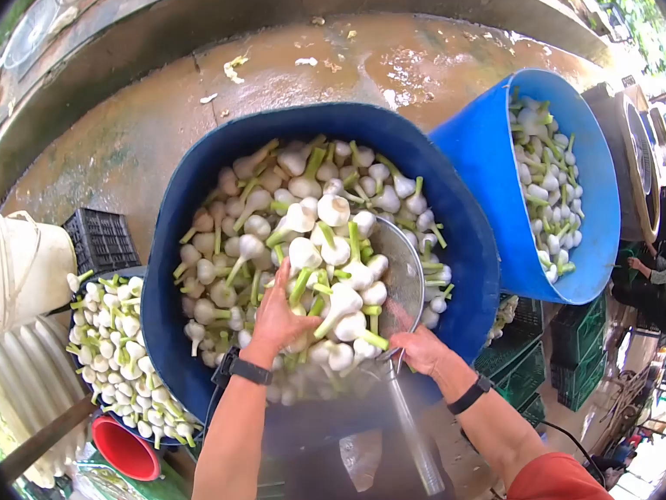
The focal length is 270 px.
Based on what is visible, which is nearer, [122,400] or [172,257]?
[172,257]

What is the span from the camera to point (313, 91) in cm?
94.2

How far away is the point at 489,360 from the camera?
2.935 feet

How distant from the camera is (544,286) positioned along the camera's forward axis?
1.222 ft

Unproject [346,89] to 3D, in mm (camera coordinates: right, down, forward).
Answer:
(52, -661, 957)

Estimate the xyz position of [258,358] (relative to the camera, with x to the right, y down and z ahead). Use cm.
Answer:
(-10.0, 14.6, 32.7)

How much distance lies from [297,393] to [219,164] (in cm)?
48.3

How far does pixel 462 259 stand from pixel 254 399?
1.542 feet

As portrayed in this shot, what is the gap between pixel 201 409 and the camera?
35.5 centimetres

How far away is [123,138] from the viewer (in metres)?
0.817

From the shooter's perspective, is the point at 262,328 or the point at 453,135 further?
the point at 453,135

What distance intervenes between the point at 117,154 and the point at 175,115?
0.324 meters

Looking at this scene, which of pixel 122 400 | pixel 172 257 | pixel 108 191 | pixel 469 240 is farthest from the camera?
pixel 108 191

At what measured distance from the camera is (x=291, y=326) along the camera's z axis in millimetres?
370

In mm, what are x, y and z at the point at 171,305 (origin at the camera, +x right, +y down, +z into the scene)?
(-304, 106, 428)

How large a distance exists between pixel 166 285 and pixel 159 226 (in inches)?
5.40

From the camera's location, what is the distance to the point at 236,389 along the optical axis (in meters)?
0.288

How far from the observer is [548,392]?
132.1cm

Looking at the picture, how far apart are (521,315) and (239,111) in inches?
61.94

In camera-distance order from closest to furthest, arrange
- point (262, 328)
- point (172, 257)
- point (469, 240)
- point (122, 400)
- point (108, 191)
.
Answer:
1. point (262, 328)
2. point (172, 257)
3. point (469, 240)
4. point (122, 400)
5. point (108, 191)

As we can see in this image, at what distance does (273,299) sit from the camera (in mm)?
387

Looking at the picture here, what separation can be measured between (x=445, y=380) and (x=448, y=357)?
0.037m

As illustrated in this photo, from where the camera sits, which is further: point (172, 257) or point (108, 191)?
point (108, 191)
